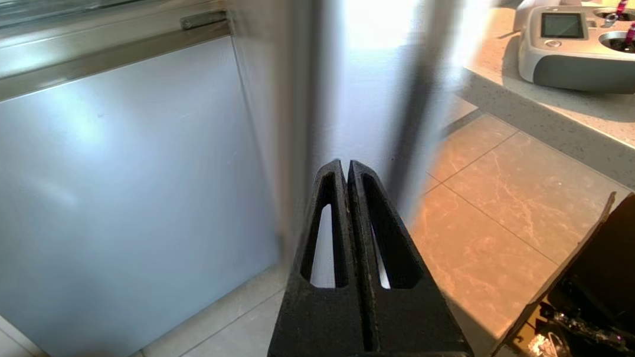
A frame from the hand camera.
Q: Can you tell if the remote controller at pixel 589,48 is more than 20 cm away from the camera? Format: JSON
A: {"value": true}
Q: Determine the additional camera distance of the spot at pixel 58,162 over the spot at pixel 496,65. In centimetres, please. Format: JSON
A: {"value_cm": 11}
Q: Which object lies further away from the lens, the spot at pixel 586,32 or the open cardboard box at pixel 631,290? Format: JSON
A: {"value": "open cardboard box at pixel 631,290"}
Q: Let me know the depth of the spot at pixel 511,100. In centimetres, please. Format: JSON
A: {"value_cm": 44}
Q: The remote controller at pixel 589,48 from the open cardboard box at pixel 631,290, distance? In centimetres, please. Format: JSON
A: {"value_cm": 87}
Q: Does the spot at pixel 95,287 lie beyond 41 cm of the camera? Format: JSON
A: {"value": true}
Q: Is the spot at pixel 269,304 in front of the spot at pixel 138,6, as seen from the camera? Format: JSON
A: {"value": false}
